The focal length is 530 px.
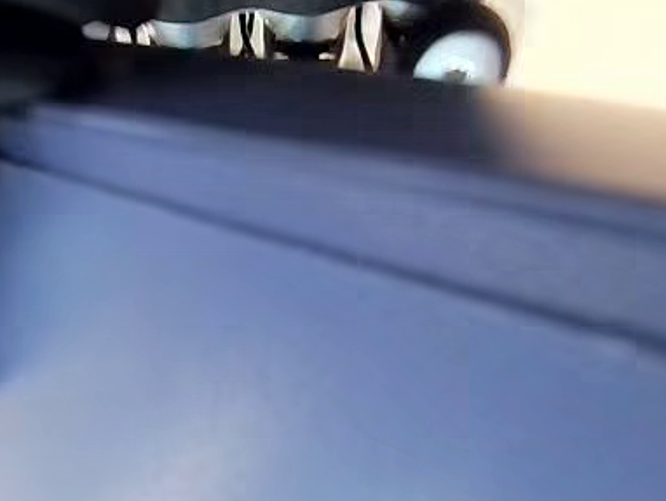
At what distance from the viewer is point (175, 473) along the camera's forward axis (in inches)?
2.90

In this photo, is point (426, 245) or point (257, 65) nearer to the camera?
point (426, 245)

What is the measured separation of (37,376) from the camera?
8.3cm

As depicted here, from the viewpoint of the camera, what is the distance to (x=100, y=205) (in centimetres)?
6.6

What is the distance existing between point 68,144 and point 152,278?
2.0 cm

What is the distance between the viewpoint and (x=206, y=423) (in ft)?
0.222

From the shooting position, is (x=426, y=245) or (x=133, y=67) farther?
(x=133, y=67)

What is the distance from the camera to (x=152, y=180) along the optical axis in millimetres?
61

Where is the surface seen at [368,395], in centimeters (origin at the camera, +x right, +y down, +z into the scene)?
(0.4, 1.5, 5.6)

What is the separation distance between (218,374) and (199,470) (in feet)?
0.058

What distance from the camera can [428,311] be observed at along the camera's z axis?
0.052 metres

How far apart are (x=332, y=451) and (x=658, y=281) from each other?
0.035 m

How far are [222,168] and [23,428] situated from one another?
7.0 cm

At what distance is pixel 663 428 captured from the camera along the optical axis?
0.156ft

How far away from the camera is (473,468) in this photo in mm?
54

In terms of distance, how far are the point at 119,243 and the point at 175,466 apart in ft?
0.113

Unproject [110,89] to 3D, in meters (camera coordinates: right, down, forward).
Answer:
(-0.028, -0.021, 0.066)

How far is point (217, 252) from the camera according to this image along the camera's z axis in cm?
5.9

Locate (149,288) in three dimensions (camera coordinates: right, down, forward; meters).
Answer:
(-0.024, 0.005, 0.066)

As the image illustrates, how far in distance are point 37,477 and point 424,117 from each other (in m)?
0.093
